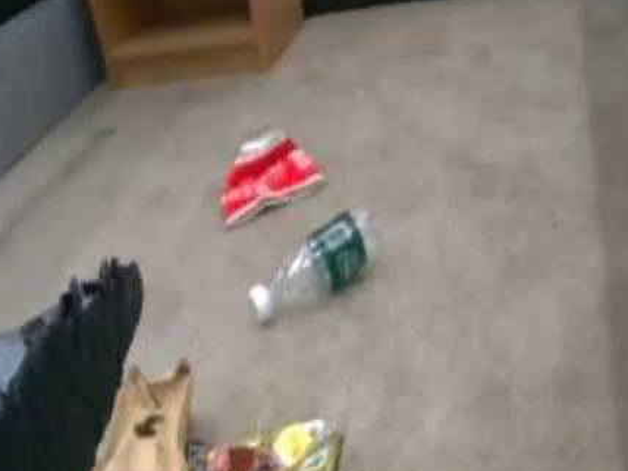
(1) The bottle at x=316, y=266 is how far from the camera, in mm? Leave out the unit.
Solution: 903
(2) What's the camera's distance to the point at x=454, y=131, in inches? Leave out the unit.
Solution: 47.8
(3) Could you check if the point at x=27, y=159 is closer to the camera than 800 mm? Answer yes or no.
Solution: no
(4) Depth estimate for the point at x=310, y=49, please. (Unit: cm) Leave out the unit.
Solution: 172.1
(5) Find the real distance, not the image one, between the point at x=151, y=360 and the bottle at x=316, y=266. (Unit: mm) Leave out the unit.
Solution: 221
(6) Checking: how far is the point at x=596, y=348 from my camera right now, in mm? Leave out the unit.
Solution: 743
